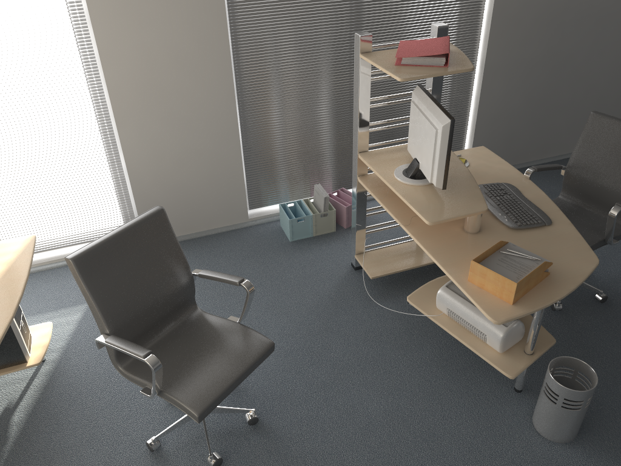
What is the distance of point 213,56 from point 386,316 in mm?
1989

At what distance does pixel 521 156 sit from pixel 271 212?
2.35m

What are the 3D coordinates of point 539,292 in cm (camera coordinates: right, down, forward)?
(100, 26, 235)

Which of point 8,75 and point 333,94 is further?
point 333,94

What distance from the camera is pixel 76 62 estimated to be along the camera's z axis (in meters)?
3.28

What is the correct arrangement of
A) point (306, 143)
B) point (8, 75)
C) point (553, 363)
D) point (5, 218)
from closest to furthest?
point (553, 363), point (8, 75), point (5, 218), point (306, 143)

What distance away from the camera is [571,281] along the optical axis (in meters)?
2.41

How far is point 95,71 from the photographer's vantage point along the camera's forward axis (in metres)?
3.34

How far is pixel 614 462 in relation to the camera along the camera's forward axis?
247 centimetres

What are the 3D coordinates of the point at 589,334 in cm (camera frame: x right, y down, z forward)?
(163, 59, 314)

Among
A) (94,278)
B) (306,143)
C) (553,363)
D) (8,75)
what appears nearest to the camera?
(94,278)

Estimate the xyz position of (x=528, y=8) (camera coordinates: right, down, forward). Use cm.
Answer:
(166, -171, 409)

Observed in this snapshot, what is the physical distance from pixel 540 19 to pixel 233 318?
339 centimetres

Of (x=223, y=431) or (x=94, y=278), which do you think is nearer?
(x=94, y=278)

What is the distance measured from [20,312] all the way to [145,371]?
3.35 feet

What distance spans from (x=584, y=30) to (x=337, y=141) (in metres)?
2.24

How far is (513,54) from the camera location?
426cm

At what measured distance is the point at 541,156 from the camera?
4.96 meters

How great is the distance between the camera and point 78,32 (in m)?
3.28

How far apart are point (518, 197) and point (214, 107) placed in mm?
2037

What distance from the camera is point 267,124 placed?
12.9 feet

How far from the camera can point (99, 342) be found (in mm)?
2228

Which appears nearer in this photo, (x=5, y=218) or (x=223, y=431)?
(x=223, y=431)
